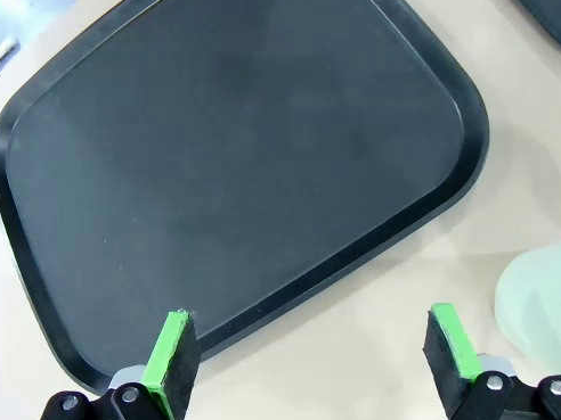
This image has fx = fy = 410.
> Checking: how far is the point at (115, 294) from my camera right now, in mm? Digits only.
272
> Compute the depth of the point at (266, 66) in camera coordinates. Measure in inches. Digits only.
10.6
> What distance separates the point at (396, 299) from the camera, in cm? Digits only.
24.2
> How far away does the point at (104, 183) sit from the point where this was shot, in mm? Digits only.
283
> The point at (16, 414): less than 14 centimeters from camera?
No
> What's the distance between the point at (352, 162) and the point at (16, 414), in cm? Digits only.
35.6
